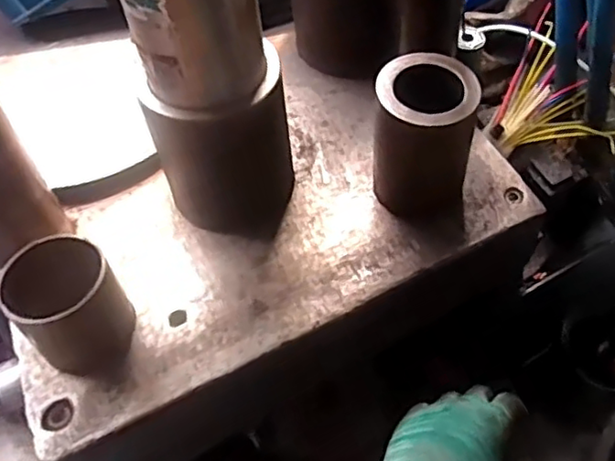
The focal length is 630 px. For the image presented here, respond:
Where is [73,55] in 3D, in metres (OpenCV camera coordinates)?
(-0.248, -0.195, 0.718)

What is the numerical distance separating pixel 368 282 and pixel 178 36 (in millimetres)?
261

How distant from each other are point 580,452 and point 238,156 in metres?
0.668

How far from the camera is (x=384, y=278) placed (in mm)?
566

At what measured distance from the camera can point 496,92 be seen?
0.814 meters

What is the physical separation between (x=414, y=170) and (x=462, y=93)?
9.1 centimetres

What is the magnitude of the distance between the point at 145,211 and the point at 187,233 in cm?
4.7

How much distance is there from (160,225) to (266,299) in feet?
0.421

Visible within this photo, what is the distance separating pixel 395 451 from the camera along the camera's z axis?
1.639 feet

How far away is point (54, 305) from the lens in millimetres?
486

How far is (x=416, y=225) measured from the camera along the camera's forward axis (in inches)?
23.01

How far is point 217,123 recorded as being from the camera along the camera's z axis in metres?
0.498

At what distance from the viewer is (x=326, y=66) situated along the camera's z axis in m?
0.714

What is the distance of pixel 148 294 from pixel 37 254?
0.103m

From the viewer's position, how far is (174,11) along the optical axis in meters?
0.418

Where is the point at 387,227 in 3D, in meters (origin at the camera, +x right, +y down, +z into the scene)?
(0.078, -0.005, 0.595)

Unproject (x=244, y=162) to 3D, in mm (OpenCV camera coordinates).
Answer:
(-48, -59, 533)

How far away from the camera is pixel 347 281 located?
0.566m
